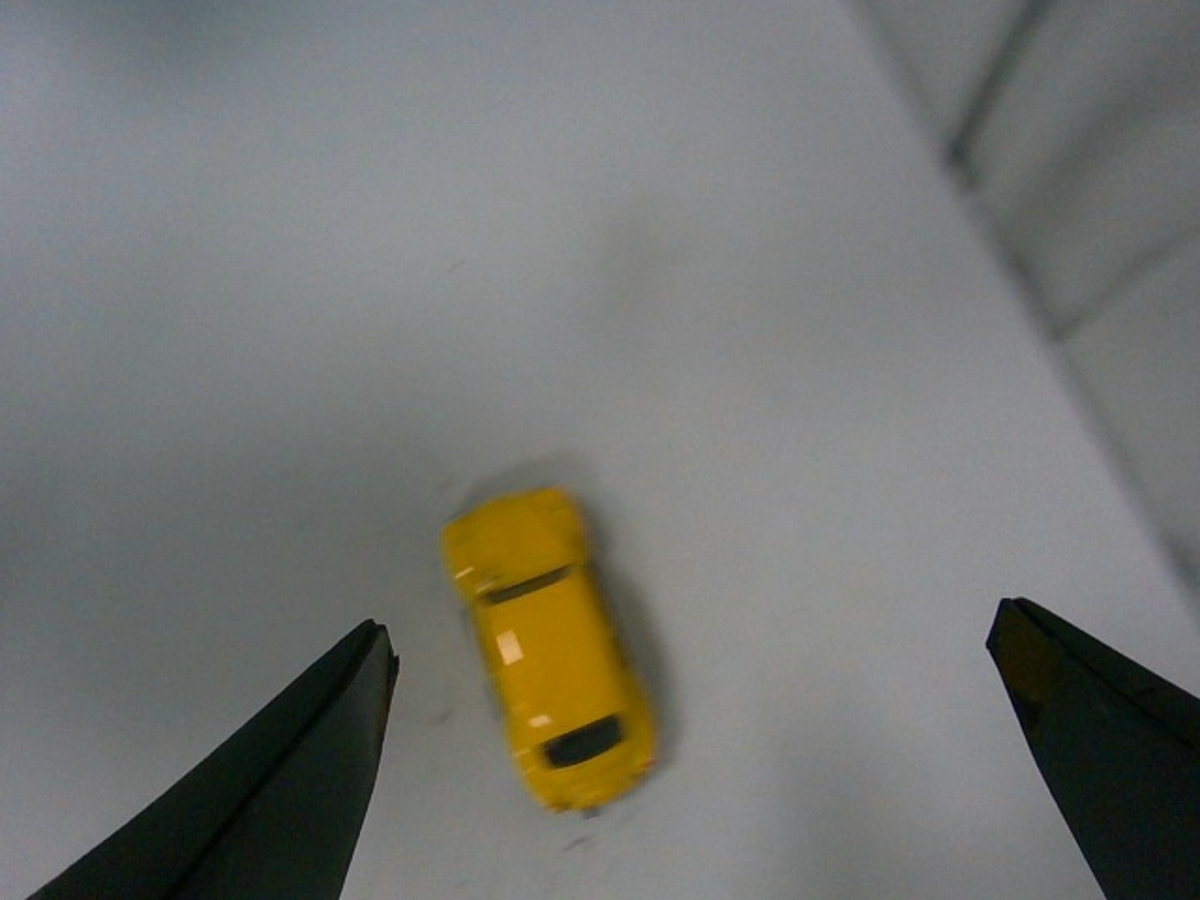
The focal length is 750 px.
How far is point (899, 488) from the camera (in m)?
0.28
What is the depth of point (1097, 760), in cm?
8.2
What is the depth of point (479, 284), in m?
0.31
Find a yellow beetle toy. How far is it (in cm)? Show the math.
Location: (548, 647)
Edges: (498, 497), (606, 801)
Size in the image = sqrt((606 - 498)**2 + (801 - 497)**2) = 323 px
Actual size ~ 10.7 cm
Distance from the camera = focal length * actual size / size in the image = 750 * 10.7 / 323 = 24.8 cm
